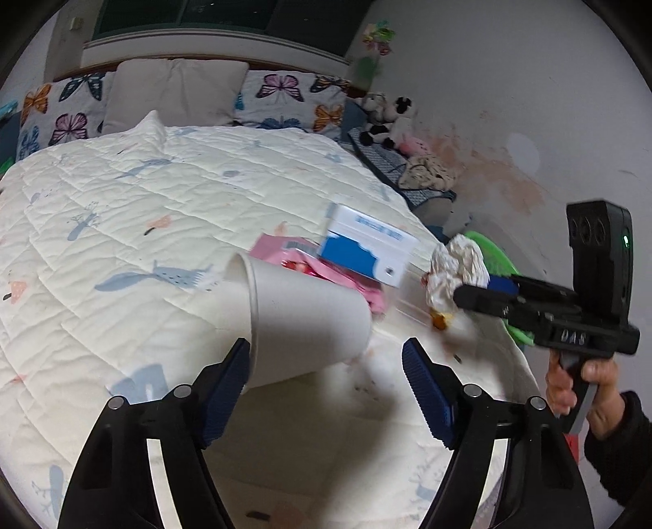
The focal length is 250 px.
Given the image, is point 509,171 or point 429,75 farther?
point 429,75

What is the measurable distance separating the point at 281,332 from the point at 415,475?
0.149m

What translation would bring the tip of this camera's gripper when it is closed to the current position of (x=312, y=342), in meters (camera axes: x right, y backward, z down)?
(-0.006, 0.004, -0.001)

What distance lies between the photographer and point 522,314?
4.81 inches

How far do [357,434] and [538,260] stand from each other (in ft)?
3.595

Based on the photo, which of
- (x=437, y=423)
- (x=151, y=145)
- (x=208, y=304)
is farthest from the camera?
(x=151, y=145)

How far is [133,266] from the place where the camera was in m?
0.164

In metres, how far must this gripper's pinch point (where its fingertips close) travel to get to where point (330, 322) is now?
0.012

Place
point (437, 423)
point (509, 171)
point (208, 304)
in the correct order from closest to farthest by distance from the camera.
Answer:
point (437, 423), point (208, 304), point (509, 171)

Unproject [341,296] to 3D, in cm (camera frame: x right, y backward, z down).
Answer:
(1.0, -14.9, 1.1)

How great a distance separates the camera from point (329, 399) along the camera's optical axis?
0.158 metres

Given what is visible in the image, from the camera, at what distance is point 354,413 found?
0.513 feet

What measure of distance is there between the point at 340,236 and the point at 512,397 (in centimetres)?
27.8

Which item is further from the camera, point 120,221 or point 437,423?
point 120,221

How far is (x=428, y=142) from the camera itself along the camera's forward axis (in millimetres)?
1148

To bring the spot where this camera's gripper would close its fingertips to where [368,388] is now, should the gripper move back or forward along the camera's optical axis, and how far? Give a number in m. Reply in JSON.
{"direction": "forward", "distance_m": 0.042}

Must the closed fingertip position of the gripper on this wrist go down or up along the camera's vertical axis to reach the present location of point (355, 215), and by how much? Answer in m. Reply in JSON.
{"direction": "up", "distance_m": 0.076}

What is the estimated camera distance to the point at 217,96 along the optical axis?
29.35 inches

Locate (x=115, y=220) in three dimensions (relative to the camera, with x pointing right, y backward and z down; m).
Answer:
(-0.210, -0.183, -0.057)

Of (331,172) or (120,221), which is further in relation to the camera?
(331,172)

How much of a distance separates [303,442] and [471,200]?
123.0cm

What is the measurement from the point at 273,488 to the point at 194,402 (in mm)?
92

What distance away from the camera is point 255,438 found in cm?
12.4

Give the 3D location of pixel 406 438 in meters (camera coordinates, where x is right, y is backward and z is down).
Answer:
(0.061, -0.152, 0.120)

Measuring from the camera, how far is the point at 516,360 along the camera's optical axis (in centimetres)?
25.6

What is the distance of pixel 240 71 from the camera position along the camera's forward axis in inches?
28.66

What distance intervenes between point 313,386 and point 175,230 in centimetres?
18.3
